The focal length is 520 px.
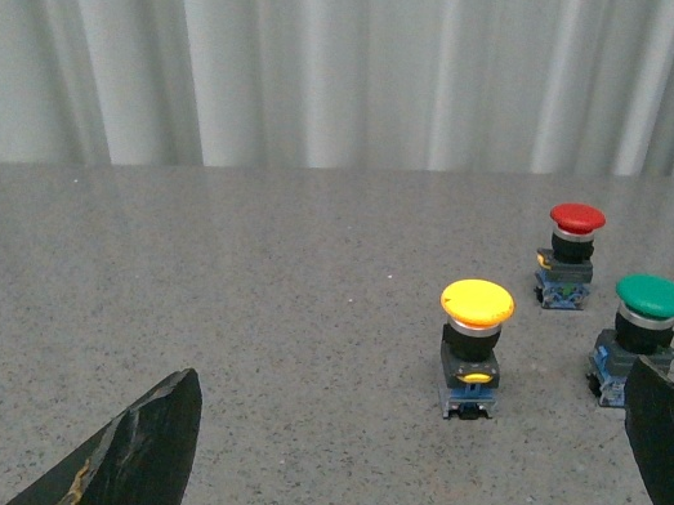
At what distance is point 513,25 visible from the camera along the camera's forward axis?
63.0cm

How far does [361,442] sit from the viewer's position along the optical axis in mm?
278

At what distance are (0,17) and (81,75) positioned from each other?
0.105 metres

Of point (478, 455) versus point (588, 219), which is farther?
point (588, 219)

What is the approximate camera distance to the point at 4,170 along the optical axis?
2.359ft

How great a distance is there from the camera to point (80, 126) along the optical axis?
2.419 feet

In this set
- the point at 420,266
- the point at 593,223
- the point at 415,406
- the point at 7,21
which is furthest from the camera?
the point at 7,21

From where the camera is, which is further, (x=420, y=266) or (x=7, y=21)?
(x=7, y=21)

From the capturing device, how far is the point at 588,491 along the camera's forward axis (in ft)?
0.807

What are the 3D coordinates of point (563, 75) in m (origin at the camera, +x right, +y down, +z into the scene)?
(0.280, -0.218, 0.629)

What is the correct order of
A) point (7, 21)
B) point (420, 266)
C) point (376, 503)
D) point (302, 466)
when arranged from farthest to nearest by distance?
1. point (7, 21)
2. point (420, 266)
3. point (302, 466)
4. point (376, 503)

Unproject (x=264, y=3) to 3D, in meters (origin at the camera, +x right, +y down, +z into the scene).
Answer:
(-0.088, -0.306, 0.646)

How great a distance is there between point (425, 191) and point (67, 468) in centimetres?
58.9

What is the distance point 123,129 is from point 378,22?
14.20 inches

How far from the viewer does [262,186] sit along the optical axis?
65.3 cm

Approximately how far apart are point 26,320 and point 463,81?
0.537 metres

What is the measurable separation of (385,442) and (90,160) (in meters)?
0.655

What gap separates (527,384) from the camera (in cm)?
31.8

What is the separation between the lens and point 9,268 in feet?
1.522

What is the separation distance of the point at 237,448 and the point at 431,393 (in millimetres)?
120

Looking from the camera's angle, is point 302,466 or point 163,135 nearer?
point 302,466

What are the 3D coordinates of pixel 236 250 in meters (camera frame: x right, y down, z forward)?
(-0.094, -0.001, 0.490)

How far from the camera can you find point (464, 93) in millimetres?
652
